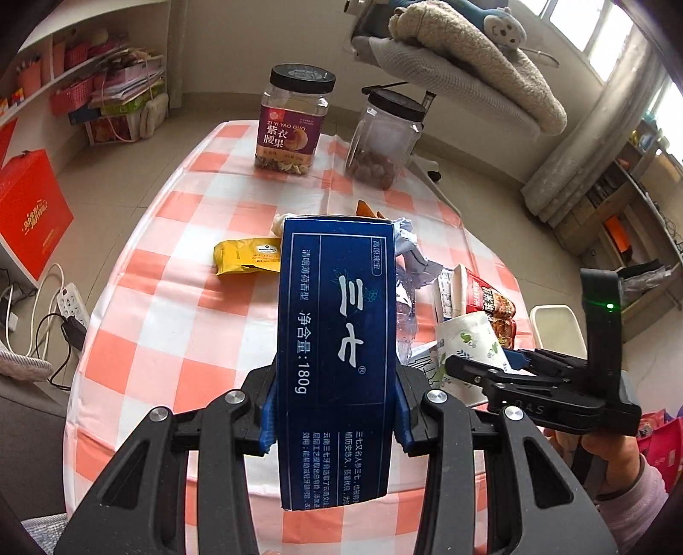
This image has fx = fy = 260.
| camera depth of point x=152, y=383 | 19.4 cm |
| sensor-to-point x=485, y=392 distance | 15.0 cm |
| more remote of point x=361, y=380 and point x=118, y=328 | point x=118, y=328 |
